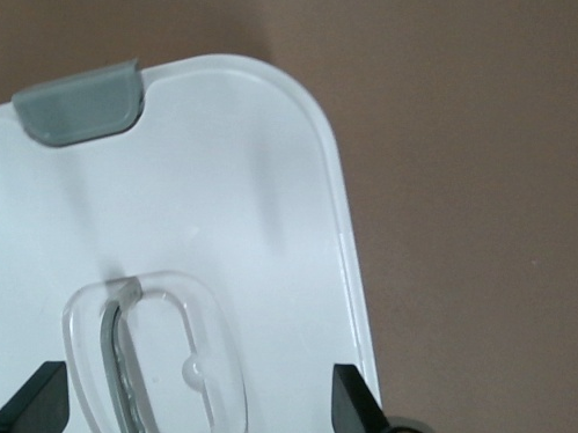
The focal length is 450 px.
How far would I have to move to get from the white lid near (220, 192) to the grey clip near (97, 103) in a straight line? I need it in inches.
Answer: Roughly 2.8 inches in a straight line.
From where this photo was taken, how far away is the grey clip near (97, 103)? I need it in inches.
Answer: The grey clip near (97, 103) sits about 8.3 inches away.
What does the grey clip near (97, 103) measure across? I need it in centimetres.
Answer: Looks like 3.0 centimetres.
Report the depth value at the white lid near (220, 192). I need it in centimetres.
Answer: Approximately 22.2 centimetres.
